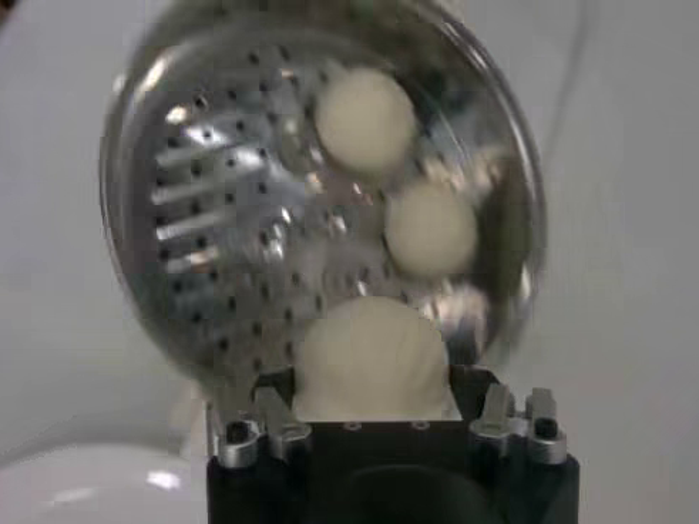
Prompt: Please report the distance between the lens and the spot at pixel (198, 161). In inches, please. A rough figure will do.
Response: The distance from the camera to the spot at pixel (198, 161) is 13 inches.

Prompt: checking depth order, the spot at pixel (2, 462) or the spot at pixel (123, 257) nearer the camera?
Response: Between the spot at pixel (2, 462) and the spot at pixel (123, 257), the one closer to the camera is the spot at pixel (123, 257).

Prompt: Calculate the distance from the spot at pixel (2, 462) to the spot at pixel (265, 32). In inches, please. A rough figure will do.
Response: Going straight from the spot at pixel (2, 462) to the spot at pixel (265, 32) covers 16 inches.

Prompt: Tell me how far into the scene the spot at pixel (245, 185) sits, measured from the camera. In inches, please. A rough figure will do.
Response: Along the camera's viewing axis, the spot at pixel (245, 185) is 13 inches out.

